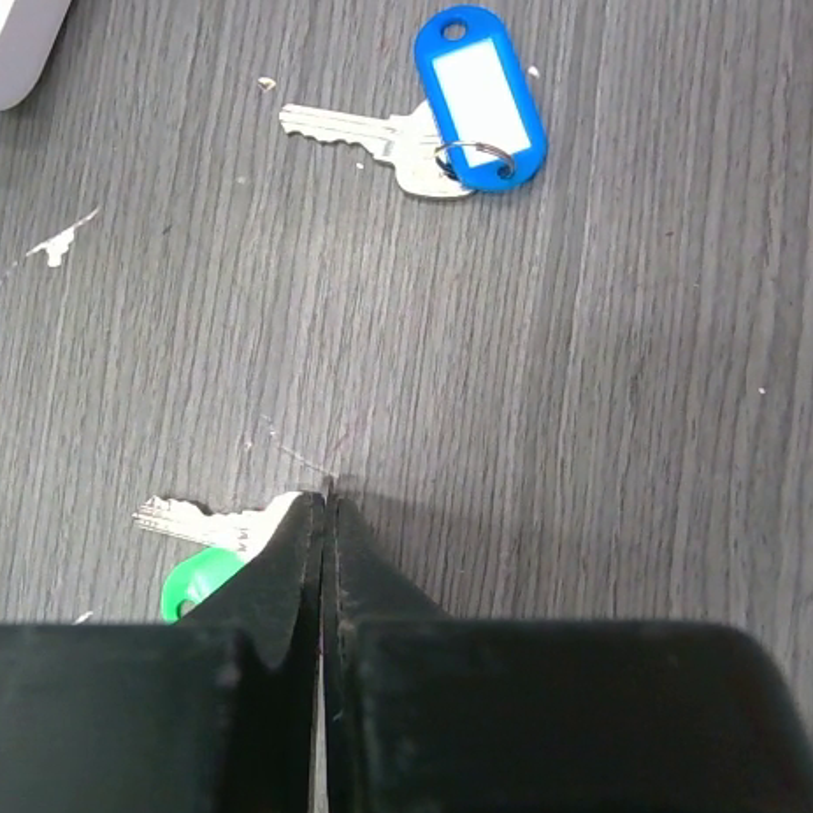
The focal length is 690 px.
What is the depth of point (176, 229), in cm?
17.6
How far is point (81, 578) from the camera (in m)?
0.17
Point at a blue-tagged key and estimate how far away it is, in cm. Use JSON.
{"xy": [473, 78], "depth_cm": 15.7}
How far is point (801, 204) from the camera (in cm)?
14.5
